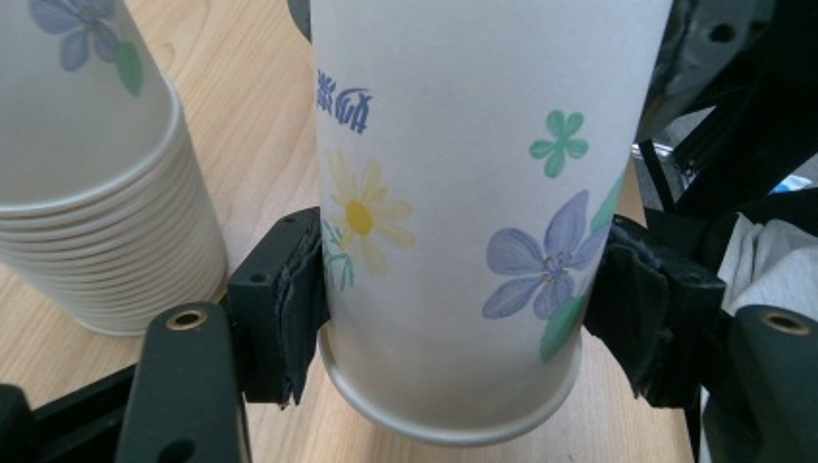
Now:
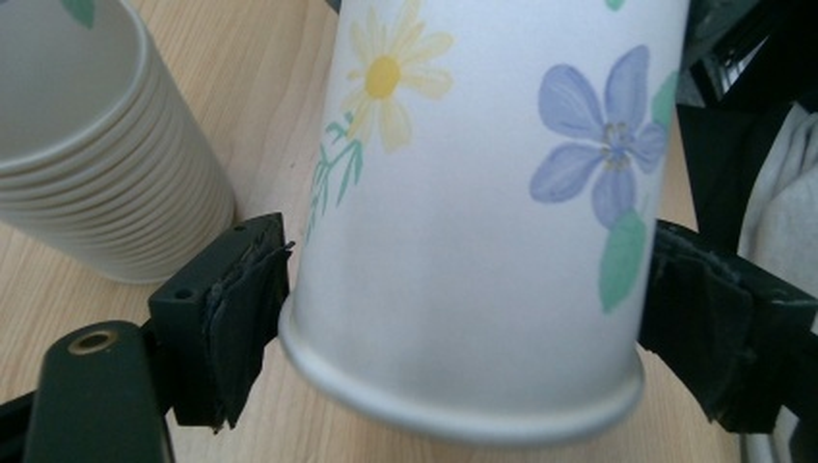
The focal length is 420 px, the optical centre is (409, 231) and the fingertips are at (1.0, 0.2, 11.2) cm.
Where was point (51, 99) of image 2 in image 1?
[85, 154]
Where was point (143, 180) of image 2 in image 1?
[149, 233]
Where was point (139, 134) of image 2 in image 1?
[156, 190]
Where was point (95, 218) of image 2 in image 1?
[90, 266]
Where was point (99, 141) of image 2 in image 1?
[119, 194]
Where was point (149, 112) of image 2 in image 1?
[168, 173]
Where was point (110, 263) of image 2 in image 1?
[92, 311]
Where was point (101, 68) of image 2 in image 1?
[136, 131]
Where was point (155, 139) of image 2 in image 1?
[169, 197]
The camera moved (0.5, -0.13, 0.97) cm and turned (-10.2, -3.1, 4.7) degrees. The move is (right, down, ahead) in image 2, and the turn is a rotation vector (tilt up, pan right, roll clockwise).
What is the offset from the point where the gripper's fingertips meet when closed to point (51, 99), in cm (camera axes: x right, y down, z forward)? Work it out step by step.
In image 1: (85, 154)
Lens distortion: small
Without the rotation = (85, 154) rotated by (10.2, 3.1, -4.7) degrees = (99, 105)
Parallax in x = 99 - 51 = 48 px
Pixels from centre = 99 - 409 = -310 px
Depth = (focal length × move right - pixels from centre × move ahead) / parallax = (420 × 0.5 - (-310) × 0.97) / 48 = (210 - (-300.7)) / 48 = 510.7 / 48 = 10.6 cm
Right of the camera = (x - centre x) × depth / focal length = (51 - 409) × 10.6 / 420 = -9.0 cm
Down from the camera = (y - centre y) × depth / focal length = (99 - 231) × 10.6 / 420 = -3.3 cm
From the fingertips = (right, down, depth) - fingertips = (-9.0, -3.3, 10.6) - (1.0, 0.2, 11.2) = (-10.0, -3.5, -0.6) cm
Would the fingertips close on that exact spot? no
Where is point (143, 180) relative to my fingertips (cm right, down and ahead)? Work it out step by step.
In image 1: (149, 233)
Lens distortion: small
Without the rotation = (149, 233) rotated by (10.2, 3.1, -4.7) degrees = (175, 179)
Parallax in x = 175 - 143 = 32 px
Pixels from centre = 175 - 409 = -234 px
Depth = (focal length × move right - pixels from centre × move ahead) / parallax = (420 × 0.5 - (-234) × 0.97) / 32 = (210 - (-226.98)) / 32 = 436.98 / 32 = 13.7 cm
Right of the camera = (x - centre x) × depth / focal length = (143 - 409) × 13.7 / 420 = -8.7 cm
Down from the camera = (y - centre y) × depth / focal length = (180 - 231) × 13.7 / 420 = -1.7 cm
From the fingertips = (right, down, depth) - fingertips = (-8.7, -1.7, 13.7) - (1.0, 0.2, 11.2) = (-9.7, -1.9, 2.5) cm
Would the fingertips close on that exact spot? no
